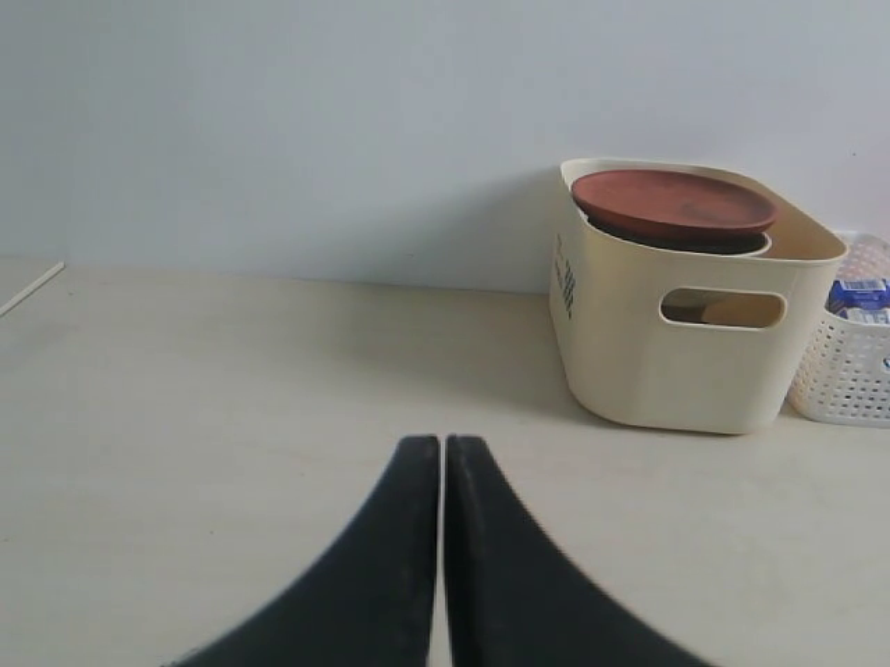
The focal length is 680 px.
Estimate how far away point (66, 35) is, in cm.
54.9
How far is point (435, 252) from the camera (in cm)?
64.2
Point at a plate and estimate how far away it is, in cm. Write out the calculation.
Location: (675, 202)
Endpoints: (575, 202), (775, 209)
Size in the image = sqrt((775 - 575)**2 + (209 - 202)**2) = 200 px
True size ~ 14.3 cm
Depth = focal length * true size / size in the image = 680 * 14.3 / 200 = 48.6 cm
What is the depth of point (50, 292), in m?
0.613
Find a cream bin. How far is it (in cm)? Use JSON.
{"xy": [696, 332], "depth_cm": 44.7}
